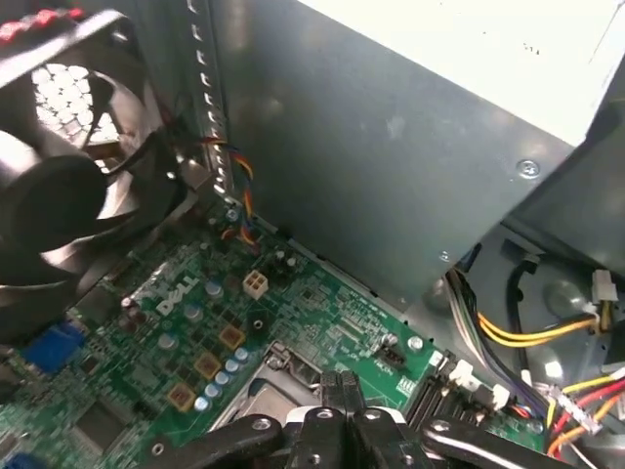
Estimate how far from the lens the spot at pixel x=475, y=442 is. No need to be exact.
10cm
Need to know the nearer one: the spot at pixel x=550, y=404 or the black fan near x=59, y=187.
the black fan near x=59, y=187
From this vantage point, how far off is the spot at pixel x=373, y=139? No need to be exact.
14cm
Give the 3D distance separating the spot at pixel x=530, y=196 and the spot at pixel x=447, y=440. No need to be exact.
19cm
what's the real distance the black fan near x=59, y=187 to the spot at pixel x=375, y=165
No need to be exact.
11cm
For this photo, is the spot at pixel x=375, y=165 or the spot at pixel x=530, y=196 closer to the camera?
the spot at pixel x=375, y=165
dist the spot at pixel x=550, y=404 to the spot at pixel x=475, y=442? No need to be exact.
12cm
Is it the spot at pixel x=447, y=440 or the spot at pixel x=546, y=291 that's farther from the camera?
the spot at pixel x=546, y=291
